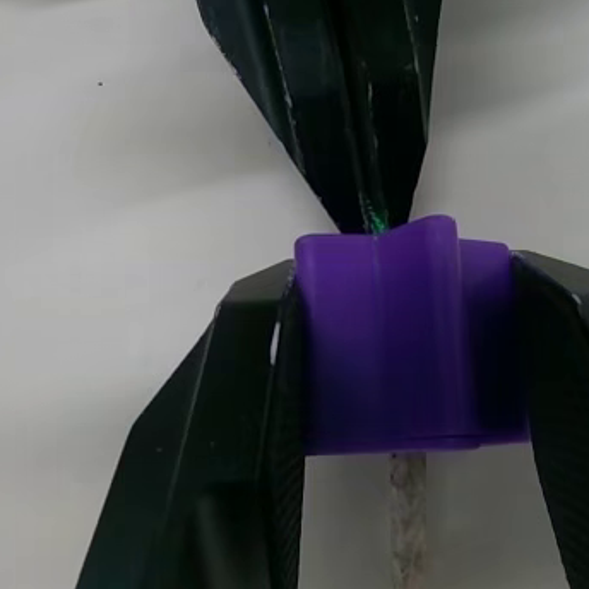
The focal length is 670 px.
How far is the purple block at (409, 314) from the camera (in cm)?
8.0
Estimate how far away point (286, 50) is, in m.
0.089
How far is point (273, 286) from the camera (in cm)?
8.3
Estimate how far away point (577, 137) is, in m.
0.119
